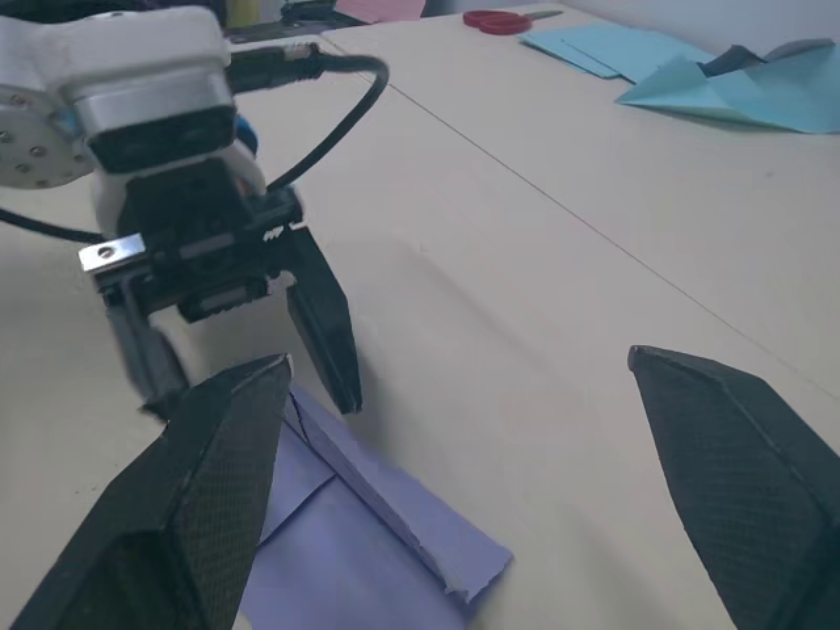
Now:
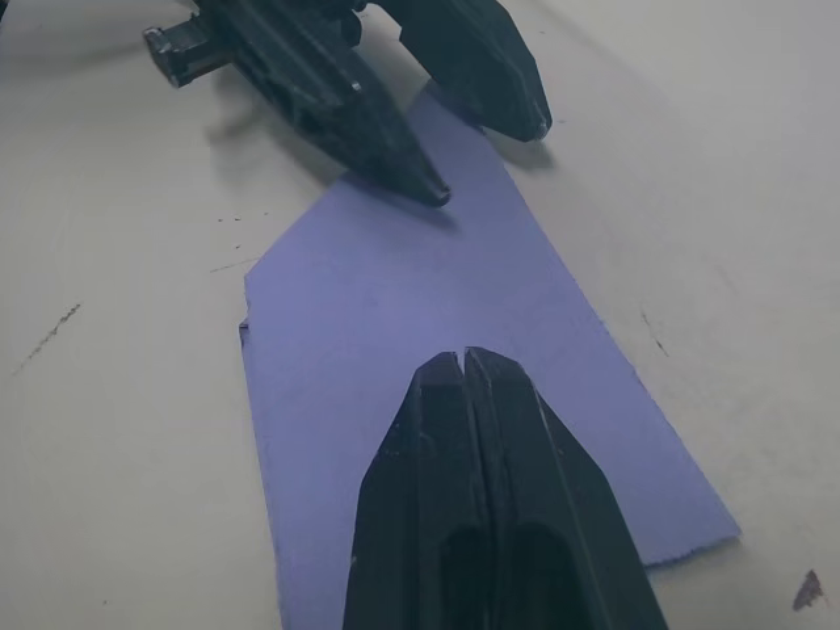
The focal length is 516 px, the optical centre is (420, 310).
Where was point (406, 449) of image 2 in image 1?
on the gripper
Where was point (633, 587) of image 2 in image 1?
on the gripper
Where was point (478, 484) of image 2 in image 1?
on the gripper
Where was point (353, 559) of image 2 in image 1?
on the gripper
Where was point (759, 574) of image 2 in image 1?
out of view
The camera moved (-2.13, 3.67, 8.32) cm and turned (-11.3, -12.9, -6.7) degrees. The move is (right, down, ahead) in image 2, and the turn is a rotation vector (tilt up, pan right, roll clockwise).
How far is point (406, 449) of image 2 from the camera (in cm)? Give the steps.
Same point in image 1: it moves with the camera, so can't triangulate
Depth ≈ 7.0 cm
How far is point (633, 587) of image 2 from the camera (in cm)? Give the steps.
Same point in image 1: it moves with the camera, so can't triangulate
Depth ≈ 5.3 cm
